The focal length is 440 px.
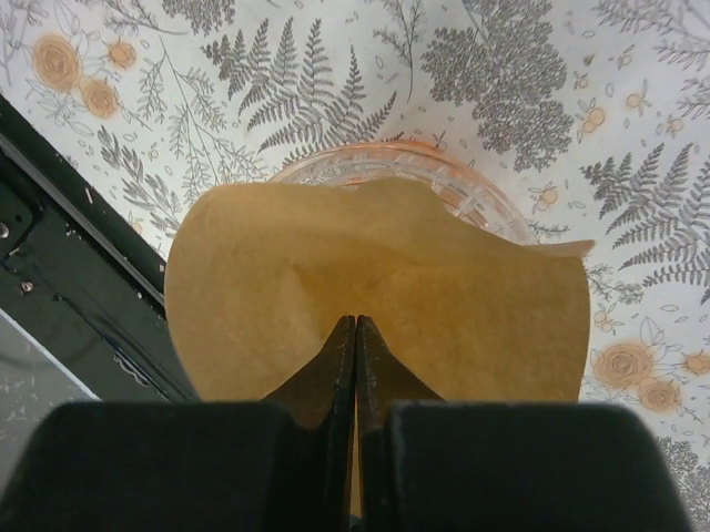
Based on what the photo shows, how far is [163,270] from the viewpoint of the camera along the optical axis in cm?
38.0

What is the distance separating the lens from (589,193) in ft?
1.017

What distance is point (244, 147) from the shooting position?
0.333 metres

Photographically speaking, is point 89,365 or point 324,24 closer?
point 324,24

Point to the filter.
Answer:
[378, 277]

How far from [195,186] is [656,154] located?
0.340 m

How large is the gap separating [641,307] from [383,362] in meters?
0.314

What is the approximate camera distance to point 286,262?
0.125 m

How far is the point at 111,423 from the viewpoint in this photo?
33 mm

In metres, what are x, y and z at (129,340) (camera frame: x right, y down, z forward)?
(-0.214, 0.065, 0.402)

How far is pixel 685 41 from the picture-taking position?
0.274 metres

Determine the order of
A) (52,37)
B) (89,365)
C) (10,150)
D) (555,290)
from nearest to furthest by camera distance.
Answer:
(555,290) → (52,37) → (10,150) → (89,365)

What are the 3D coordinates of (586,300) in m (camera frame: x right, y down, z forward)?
(0.051, 0.007, 0.097)

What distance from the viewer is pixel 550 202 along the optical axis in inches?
12.42

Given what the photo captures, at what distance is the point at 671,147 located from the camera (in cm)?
29.4

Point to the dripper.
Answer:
(472, 191)

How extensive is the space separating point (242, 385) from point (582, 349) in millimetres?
89

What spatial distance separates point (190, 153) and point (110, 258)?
129 mm

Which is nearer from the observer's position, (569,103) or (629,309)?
(569,103)
